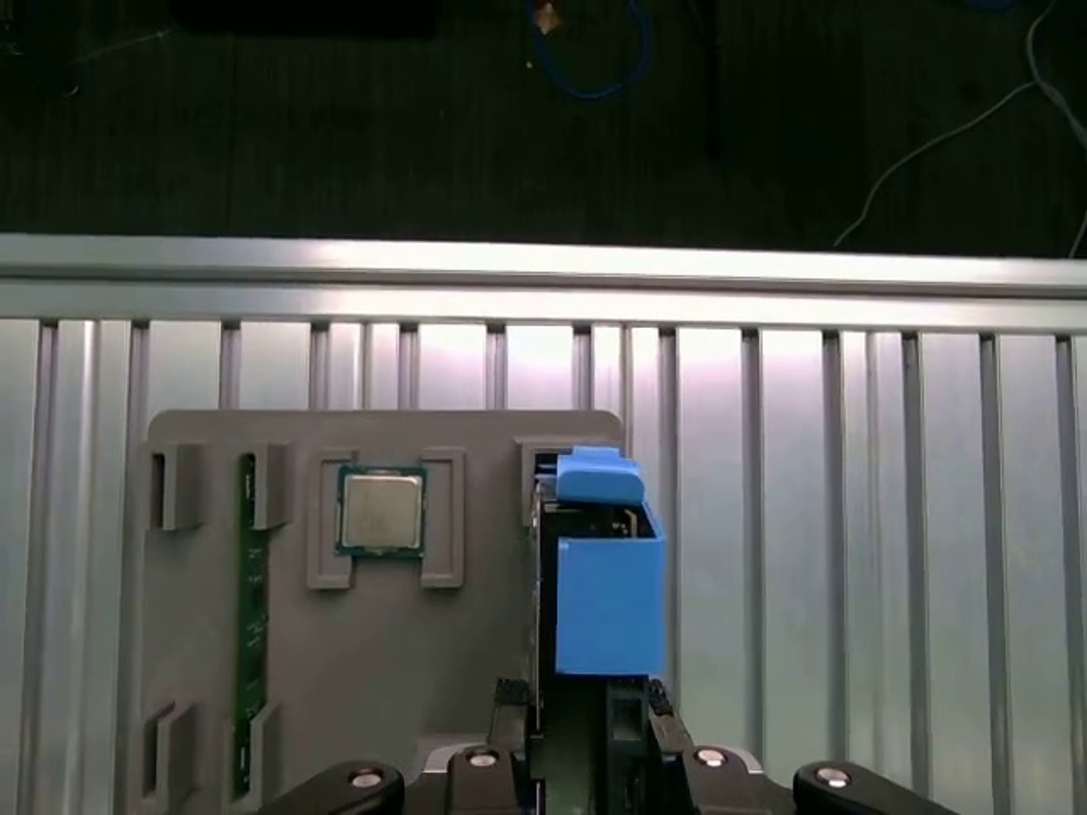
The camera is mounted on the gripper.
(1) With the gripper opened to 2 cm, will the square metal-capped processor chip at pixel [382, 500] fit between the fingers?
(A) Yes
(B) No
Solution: (B)
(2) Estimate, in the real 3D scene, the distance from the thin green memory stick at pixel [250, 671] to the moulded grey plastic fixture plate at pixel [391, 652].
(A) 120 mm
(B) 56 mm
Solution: (B)
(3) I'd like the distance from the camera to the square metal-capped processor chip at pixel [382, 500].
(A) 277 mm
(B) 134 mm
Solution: (A)
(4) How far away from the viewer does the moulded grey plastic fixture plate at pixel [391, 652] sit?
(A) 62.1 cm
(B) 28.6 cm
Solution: (B)
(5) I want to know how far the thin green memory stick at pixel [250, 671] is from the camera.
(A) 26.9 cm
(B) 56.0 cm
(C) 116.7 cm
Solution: (A)
